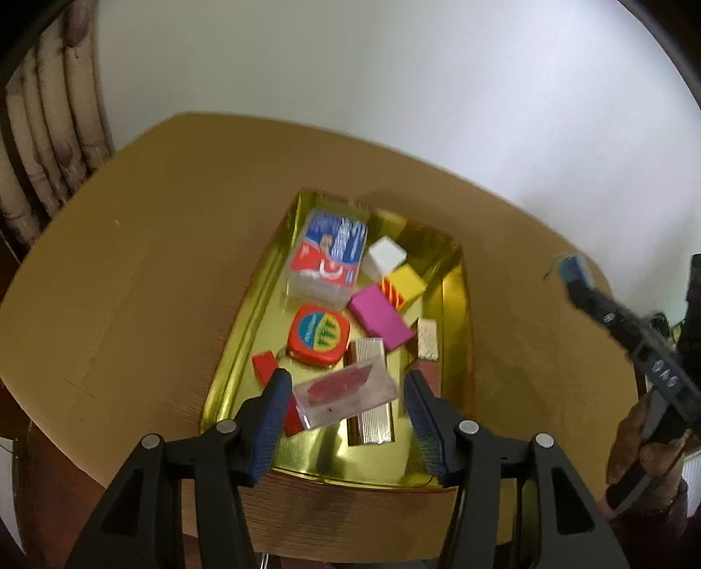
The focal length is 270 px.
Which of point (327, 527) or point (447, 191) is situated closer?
point (327, 527)

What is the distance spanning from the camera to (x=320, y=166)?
42.3 cm

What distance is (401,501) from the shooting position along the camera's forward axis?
20.9 centimetres

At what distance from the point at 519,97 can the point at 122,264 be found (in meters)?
0.67

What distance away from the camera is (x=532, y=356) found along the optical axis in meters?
0.34

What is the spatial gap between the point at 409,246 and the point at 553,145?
0.42m

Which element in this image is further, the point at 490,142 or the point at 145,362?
the point at 490,142

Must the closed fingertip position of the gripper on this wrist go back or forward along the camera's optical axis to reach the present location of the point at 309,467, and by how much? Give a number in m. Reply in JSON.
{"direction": "forward", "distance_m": 0.074}

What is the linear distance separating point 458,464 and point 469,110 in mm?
535

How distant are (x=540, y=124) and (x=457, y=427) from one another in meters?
0.56

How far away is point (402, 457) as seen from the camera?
0.740ft

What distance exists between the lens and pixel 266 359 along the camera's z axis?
224 millimetres

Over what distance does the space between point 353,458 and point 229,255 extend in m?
0.26

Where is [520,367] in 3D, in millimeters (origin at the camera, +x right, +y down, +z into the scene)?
(252, 101, 324)

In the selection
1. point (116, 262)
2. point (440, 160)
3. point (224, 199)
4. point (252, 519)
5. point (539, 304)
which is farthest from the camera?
point (440, 160)

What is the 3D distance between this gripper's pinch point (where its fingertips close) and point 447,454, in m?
0.07

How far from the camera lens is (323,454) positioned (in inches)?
8.40

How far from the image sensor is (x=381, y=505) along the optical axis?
204mm

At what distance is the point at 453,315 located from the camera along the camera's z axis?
0.26 metres

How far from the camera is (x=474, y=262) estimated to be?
0.40m

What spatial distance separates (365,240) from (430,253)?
80mm

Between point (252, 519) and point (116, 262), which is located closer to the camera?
point (252, 519)

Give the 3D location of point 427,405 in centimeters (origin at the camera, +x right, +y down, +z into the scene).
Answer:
(2.8, 3.7, 8.4)

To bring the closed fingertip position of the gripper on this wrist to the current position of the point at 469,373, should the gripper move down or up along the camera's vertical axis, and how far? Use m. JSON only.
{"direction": "down", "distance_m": 0.030}

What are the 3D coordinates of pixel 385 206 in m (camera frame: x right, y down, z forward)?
(0.062, -0.144, 0.408)

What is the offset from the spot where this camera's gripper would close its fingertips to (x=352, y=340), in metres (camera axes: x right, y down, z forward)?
(0.006, 0.004, 0.119)

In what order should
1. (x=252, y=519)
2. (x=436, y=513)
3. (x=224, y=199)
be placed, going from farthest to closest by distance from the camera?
(x=224, y=199)
(x=436, y=513)
(x=252, y=519)
